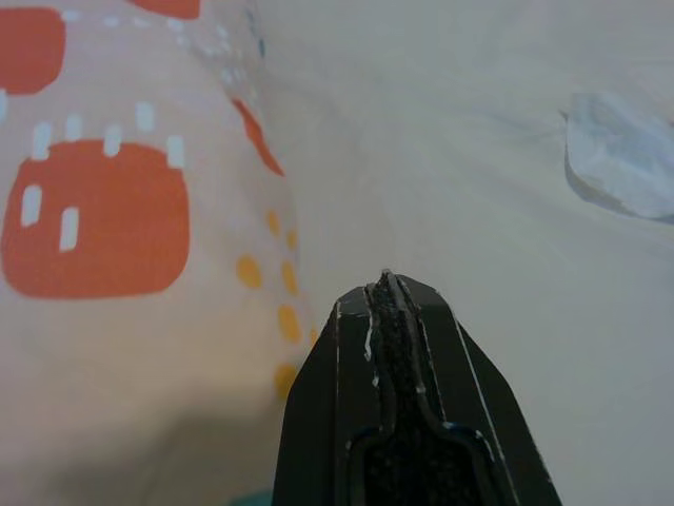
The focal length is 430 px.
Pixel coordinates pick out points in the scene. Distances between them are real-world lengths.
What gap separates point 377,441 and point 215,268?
0.12 meters

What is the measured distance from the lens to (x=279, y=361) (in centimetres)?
16.6

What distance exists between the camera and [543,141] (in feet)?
1.17

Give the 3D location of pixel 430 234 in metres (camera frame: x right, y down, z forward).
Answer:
(0.066, -0.015, 0.318)

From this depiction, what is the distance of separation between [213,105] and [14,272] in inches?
4.39

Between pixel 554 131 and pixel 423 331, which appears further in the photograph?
pixel 554 131

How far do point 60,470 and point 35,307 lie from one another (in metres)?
0.05

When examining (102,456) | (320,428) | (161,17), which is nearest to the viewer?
(320,428)

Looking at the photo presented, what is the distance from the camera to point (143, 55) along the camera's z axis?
0.20 metres

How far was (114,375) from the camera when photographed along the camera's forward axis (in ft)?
0.45

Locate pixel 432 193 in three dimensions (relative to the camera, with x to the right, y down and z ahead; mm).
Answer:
(72, -48, 338)

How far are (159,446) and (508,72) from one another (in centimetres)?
42.3

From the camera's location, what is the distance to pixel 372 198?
33.9 cm

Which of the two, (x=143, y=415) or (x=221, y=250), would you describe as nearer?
(x=143, y=415)

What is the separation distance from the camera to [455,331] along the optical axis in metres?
0.07

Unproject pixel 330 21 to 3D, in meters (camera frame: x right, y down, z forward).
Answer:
(-0.012, -0.260, 0.476)

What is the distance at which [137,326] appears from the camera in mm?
145

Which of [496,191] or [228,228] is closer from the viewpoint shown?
[228,228]

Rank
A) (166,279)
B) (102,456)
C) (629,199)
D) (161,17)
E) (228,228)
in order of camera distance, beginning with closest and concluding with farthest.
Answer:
(102,456)
(166,279)
(228,228)
(161,17)
(629,199)

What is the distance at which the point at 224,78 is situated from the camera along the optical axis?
0.766 ft

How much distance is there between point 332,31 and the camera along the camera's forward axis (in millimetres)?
465

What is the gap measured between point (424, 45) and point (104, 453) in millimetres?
445
